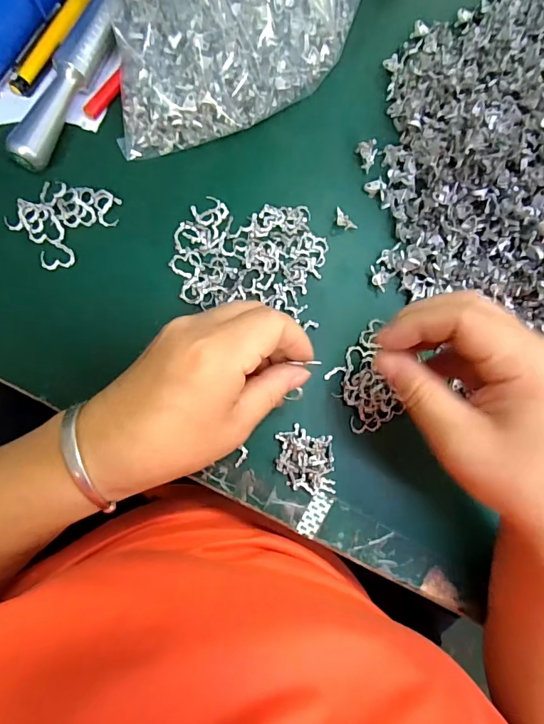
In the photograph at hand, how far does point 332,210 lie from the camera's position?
286mm

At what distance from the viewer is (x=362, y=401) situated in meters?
0.272

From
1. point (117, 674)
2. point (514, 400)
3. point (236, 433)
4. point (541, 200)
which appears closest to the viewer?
point (117, 674)

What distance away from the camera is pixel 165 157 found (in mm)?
275

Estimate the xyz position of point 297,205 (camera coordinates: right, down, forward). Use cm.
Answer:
(1.7, -10.2, 28.4)

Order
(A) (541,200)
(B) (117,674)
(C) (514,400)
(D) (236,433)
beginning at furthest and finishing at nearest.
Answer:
(A) (541,200) > (D) (236,433) > (C) (514,400) > (B) (117,674)

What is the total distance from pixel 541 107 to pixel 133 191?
0.808ft

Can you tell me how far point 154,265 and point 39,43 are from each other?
5.95 inches

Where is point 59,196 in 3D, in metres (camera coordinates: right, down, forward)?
(-0.129, -0.100, 0.265)

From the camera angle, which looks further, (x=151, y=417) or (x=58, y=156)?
(x=58, y=156)

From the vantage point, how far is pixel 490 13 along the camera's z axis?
0.295m

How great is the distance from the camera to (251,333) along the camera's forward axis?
0.640 feet

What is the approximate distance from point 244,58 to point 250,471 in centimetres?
25.0

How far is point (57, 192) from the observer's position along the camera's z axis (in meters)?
0.264

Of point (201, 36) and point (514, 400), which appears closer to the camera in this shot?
point (514, 400)

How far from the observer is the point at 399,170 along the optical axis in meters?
0.285

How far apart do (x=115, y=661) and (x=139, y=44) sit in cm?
30.5

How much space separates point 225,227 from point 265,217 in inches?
1.03

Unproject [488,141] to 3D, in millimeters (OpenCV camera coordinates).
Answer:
(128, -130, 257)

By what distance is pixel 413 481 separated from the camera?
0.938 feet

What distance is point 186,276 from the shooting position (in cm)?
27.1

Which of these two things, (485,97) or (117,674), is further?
(485,97)

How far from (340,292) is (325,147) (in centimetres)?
9.7
